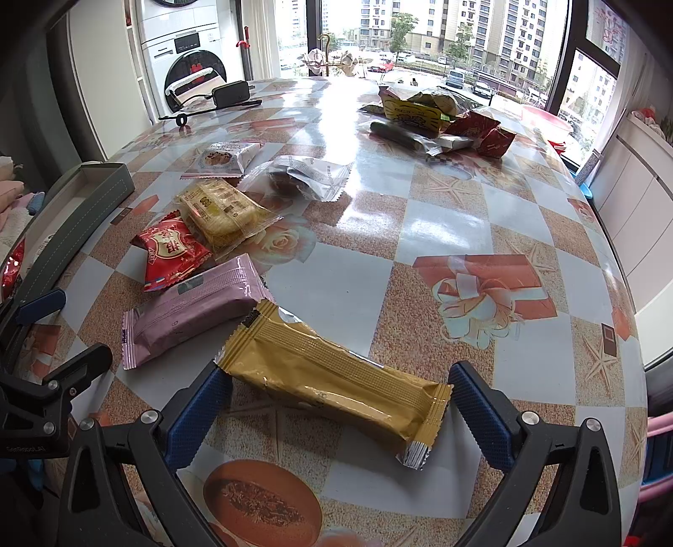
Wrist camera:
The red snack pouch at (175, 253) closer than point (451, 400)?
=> No
